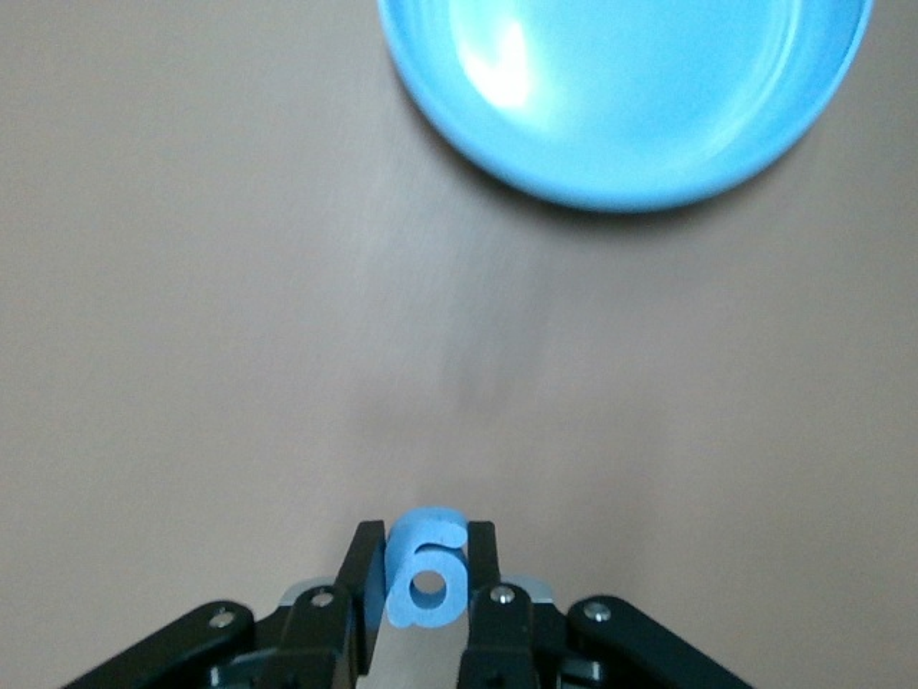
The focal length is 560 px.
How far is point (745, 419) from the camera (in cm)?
24.0
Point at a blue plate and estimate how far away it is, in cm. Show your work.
Pixel: (594, 104)
Edge pixels: (419, 105), (825, 105)
Apparent size = 825 - 419 = 406 px
True size ~ 15.9 cm
Distance from the camera = focal length * true size / apparent size = 560 * 15.9 / 406 = 21.9 cm
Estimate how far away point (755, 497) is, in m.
0.240
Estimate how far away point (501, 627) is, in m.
0.105
